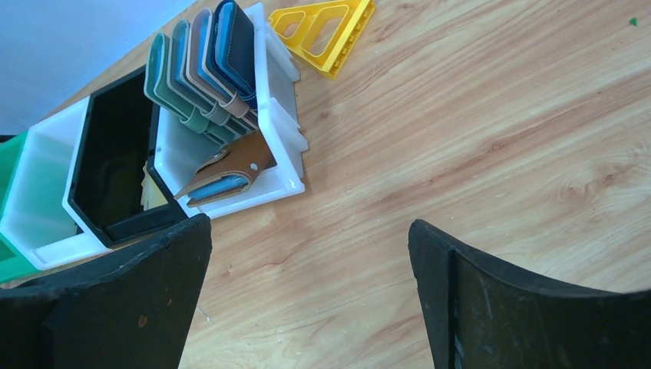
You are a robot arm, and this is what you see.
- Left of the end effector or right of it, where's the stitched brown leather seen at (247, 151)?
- left
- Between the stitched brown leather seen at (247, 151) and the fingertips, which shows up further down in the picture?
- the fingertips
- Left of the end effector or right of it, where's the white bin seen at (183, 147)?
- left
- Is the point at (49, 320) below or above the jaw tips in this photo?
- below
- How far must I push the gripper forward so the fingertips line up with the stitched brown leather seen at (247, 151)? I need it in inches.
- 5.2 inches
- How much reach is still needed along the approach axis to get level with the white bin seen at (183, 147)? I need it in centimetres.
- 14.6 centimetres
